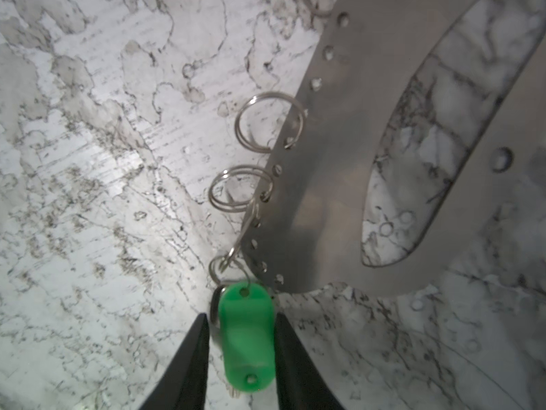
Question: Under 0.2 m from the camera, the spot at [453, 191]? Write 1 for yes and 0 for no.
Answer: 1

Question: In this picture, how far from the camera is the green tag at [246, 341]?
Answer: 9.1 cm

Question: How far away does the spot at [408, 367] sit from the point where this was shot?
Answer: 10.8 cm

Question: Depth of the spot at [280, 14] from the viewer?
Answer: 7.7 cm

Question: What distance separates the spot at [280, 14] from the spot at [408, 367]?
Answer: 13.9 cm

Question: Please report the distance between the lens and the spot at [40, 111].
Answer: 7.7 cm

